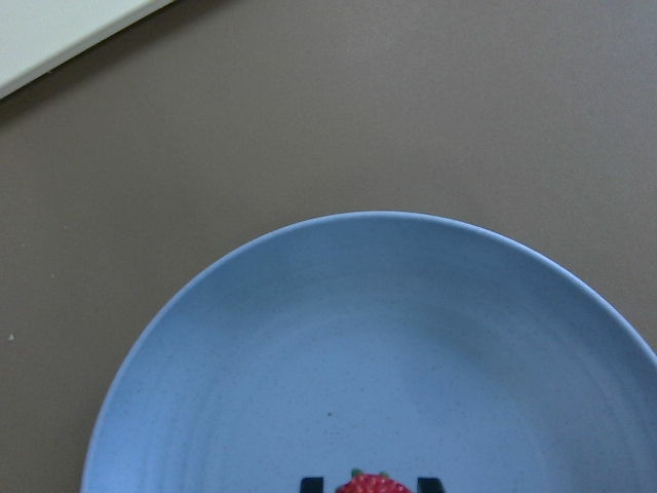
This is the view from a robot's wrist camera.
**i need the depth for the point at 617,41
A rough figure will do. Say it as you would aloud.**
twenty-one centimetres

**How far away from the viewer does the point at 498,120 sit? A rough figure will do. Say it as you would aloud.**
twenty-one centimetres

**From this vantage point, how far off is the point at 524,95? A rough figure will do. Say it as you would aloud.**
twenty-one centimetres

